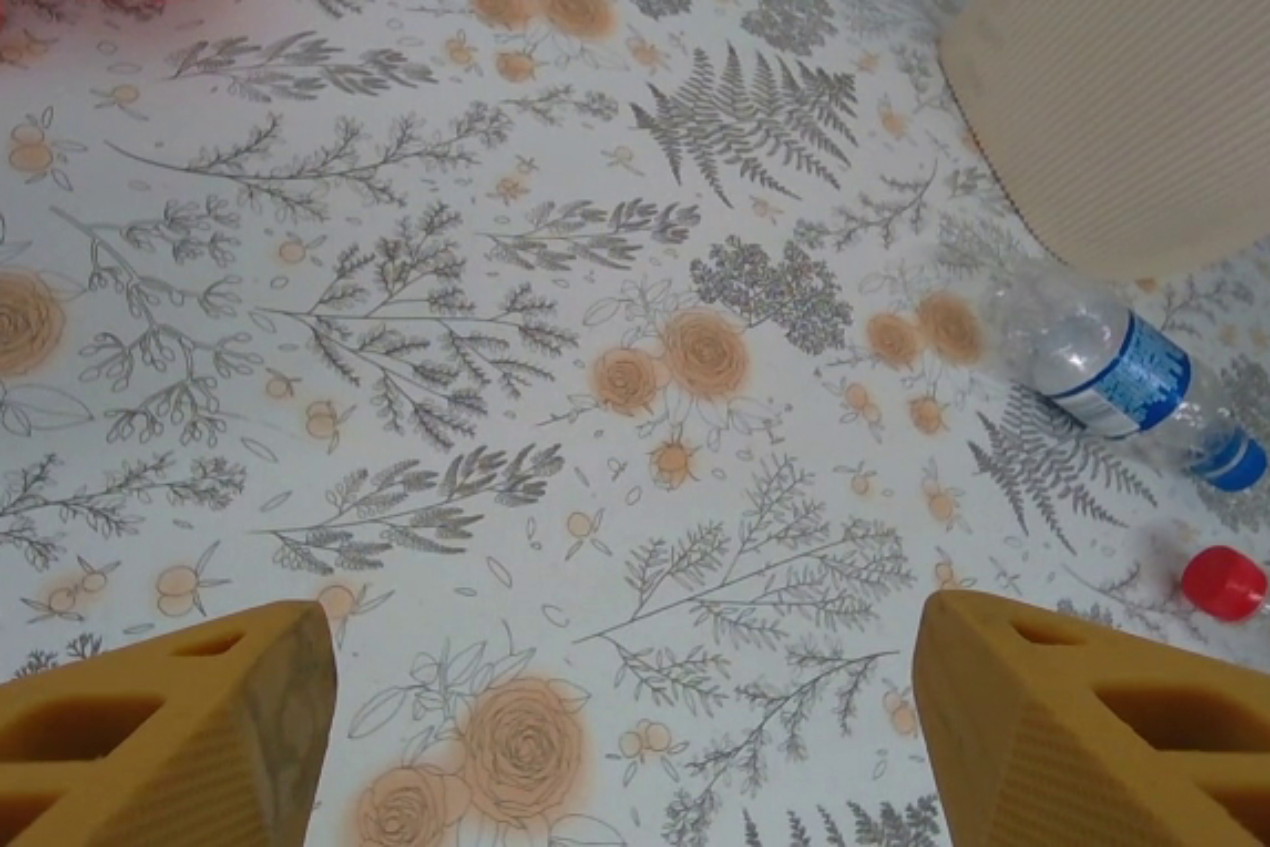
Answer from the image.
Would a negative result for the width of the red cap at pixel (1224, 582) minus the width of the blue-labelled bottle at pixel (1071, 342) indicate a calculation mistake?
no
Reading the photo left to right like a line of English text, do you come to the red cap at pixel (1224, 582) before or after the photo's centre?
after
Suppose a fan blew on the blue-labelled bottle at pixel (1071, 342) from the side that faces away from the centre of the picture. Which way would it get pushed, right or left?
left
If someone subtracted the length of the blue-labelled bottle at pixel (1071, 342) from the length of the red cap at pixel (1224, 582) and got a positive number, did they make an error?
yes
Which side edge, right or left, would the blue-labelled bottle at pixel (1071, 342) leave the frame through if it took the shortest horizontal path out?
right
